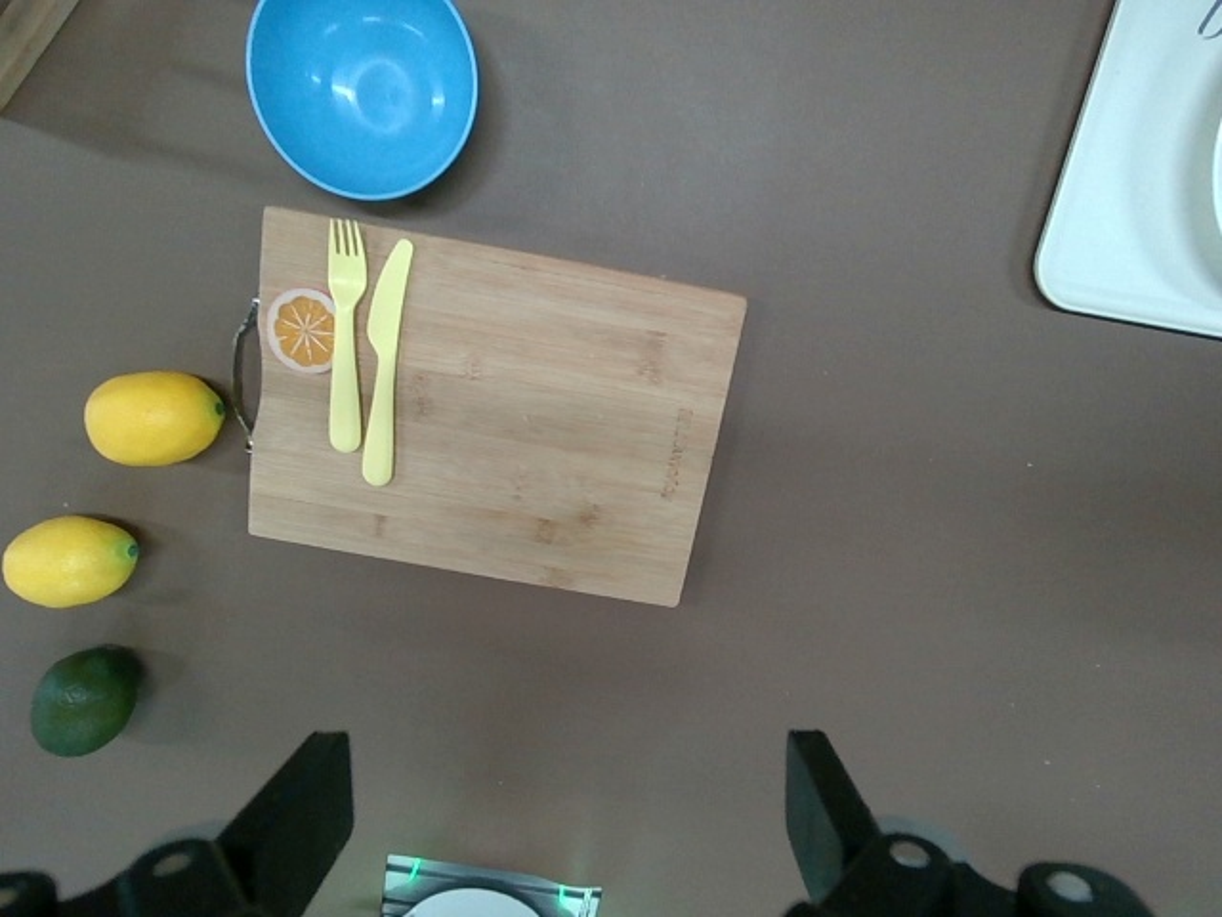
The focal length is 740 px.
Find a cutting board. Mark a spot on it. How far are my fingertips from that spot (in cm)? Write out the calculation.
Where the fingertips would meet: pixel (570, 746), depth ≈ 16.4 cm
Cutting board: pixel (562, 390), depth ≈ 52.0 cm
Forward = object depth − fingertip depth = 52.0 − 16.4 = 35.6 cm
Right of the fingertips ≈ -2.8 cm
Down from the fingertips ≈ -11.6 cm
Distance = √(forward² + right² + down²) = √(35.6² + (-2.8)² + (-11.6)²) = 37.5 cm
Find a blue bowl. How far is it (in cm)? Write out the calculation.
Position in the image: (363, 86)
Edge pixels: (252, 100), (476, 100)
Apparent size = 476 − 252 = 224 px
Actual size ≈ 13.1 cm
Distance from the camera = focal length × actual size ÷ apparent size = 740 × 13.1 ÷ 224 = 43.3 cm
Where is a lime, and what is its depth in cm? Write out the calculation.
Position in the image: (86, 692)
Edge pixels: (86, 650), (86, 753)
Apparent size = 753 − 650 = 103 px
Actual size ≈ 7.6 cm
Distance from the camera = focal length × actual size ÷ apparent size = 740 × 7.6 ÷ 103 = 54.6 cm
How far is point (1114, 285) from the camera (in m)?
0.51
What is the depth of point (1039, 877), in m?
0.10
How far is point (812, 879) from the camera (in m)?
0.13
